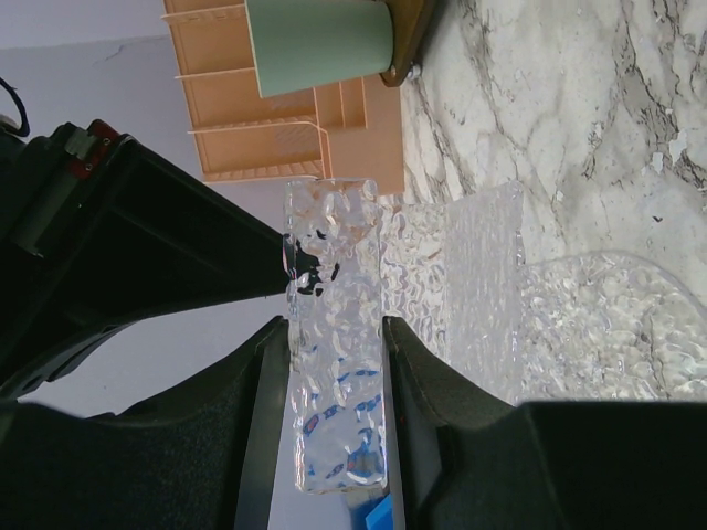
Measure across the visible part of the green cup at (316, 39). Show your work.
Physical span ≈ 12.7 cm
Endpoints: (253, 49), (392, 29)
Span in pixels = √((392 − 253)² + (49 − 29)²) = 140 px
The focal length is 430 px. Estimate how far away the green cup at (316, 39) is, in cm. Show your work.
Distance = focal length × physical span ÷ span in pixels = 430 × 12.7 ÷ 140 = 39.0 cm
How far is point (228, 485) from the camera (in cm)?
7.4
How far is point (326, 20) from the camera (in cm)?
37.4
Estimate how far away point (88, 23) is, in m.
0.751
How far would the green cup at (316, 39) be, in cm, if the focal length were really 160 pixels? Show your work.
Distance = focal length × physical span ÷ span in pixels = 160 × 12.7 ÷ 140 = 14.5 cm
